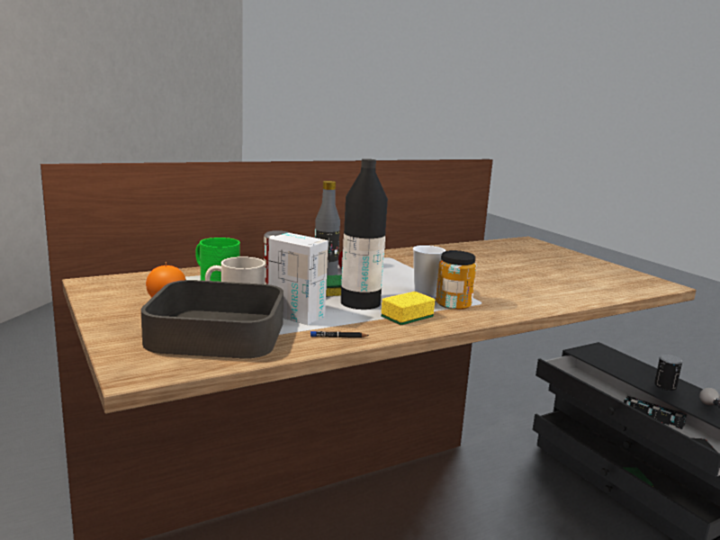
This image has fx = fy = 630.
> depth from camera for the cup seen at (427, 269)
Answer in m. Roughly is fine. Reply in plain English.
Its depth is about 1.4 m.
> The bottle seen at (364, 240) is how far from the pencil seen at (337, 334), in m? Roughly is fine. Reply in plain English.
I get 0.2 m.
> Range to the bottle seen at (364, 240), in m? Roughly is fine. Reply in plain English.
Approximately 1.3 m.
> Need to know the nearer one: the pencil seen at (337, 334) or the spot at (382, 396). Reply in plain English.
The pencil seen at (337, 334) sits closer.
